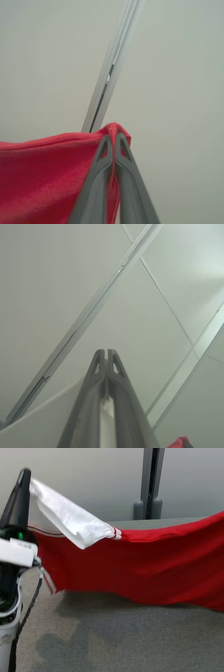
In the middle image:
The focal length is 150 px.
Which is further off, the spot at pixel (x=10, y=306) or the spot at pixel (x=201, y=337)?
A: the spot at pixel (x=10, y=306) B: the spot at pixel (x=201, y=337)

B: the spot at pixel (x=201, y=337)

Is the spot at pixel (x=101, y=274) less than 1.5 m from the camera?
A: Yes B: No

A: Yes

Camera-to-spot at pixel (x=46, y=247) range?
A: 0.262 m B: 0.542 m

B: 0.542 m

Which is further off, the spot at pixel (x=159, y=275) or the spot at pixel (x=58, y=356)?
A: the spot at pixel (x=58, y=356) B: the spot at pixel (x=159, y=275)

B: the spot at pixel (x=159, y=275)

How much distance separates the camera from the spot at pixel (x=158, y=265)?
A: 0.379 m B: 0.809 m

B: 0.809 m

